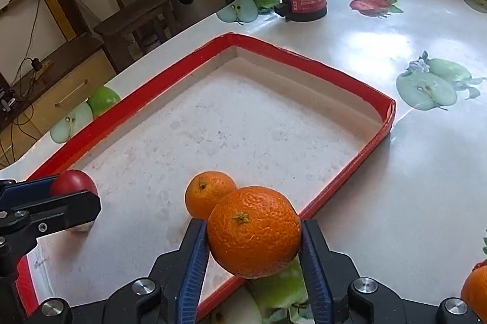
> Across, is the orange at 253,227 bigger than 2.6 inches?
no
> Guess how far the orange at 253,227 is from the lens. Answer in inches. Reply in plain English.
Around 4 inches.
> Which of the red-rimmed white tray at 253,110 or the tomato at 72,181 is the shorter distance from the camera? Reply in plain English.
The tomato is in front.
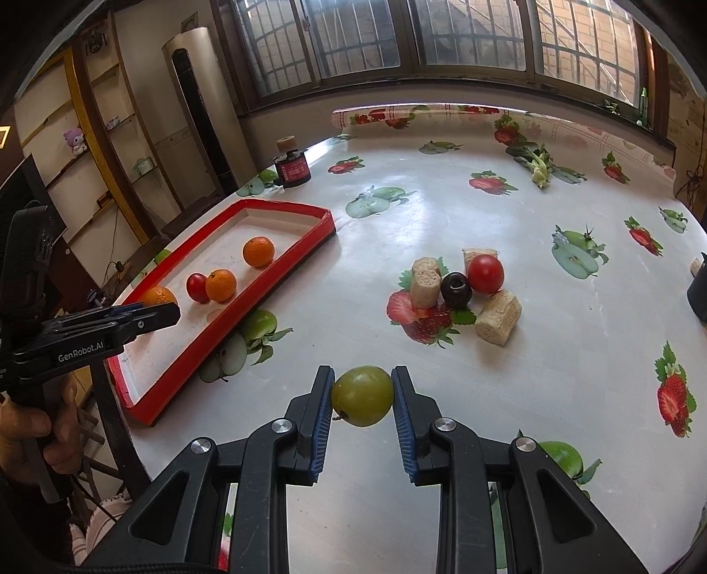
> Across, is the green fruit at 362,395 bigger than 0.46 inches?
yes
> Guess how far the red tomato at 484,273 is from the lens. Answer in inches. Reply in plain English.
Around 7 inches.
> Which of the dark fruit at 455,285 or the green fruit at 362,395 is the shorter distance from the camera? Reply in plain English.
The green fruit is in front.
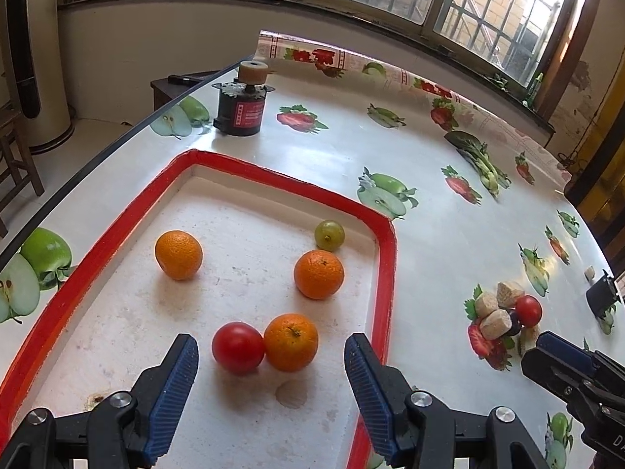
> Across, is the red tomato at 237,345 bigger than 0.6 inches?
yes
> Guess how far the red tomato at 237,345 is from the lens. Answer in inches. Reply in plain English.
Around 7 inches.
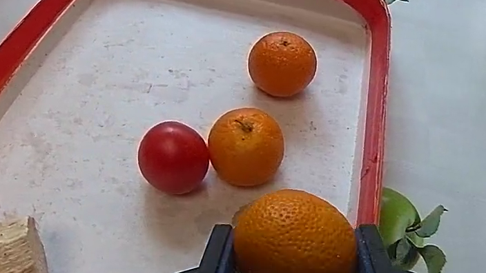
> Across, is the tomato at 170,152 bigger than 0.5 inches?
yes
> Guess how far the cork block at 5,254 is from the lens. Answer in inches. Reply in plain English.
Around 5 inches.
